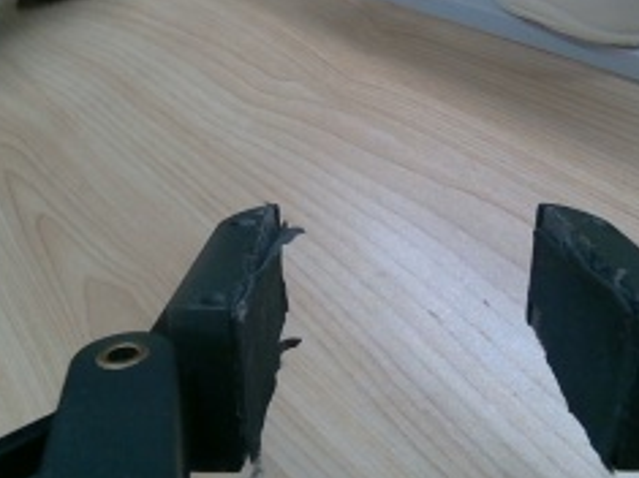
[INFO] estimated depth of the point at (558, 335) (cm): 9.3
[INFO] distance camera to the point at (314, 406) (cm): 19.3
[INFO] farther of the point at (311, 471) and the point at (425, 243): point at (425, 243)
[INFO] the point at (430, 389) vs the point at (248, 278) depth delta (cm): 10.1
[INFO] the point at (466, 115) z distance from camera (cm): 23.5
